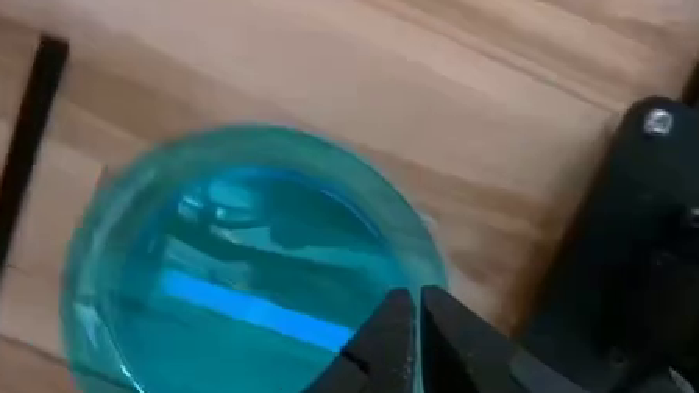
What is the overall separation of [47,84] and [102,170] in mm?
39

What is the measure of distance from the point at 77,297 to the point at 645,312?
219 mm

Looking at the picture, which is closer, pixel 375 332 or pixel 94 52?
pixel 375 332

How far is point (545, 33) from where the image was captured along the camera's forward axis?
193 mm

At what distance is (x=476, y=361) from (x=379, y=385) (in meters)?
0.016

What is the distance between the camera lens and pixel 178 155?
205 millimetres

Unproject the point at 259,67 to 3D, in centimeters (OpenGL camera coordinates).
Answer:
(-3.5, 5.0, -20.1)

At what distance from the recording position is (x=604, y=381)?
0.189 metres

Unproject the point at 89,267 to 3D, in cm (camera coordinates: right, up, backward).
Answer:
(-10.8, -3.0, -21.4)

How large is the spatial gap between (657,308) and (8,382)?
0.262m

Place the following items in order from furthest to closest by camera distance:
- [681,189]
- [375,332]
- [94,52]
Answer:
[94,52]
[681,189]
[375,332]

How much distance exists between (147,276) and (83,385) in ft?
0.199

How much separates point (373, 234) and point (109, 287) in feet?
0.371

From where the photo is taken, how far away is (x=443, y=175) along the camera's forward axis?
0.202 m

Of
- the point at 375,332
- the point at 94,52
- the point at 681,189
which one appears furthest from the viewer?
the point at 94,52

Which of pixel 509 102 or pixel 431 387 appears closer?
pixel 431 387

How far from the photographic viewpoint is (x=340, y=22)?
198mm

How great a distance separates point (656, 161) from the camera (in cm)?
18.0

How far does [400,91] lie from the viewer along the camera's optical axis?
7.85 inches

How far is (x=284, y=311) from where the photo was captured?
20.9 cm

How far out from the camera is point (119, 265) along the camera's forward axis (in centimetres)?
21.3

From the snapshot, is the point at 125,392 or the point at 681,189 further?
the point at 125,392

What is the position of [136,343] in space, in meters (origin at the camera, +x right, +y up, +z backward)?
(-0.090, -0.063, -0.215)
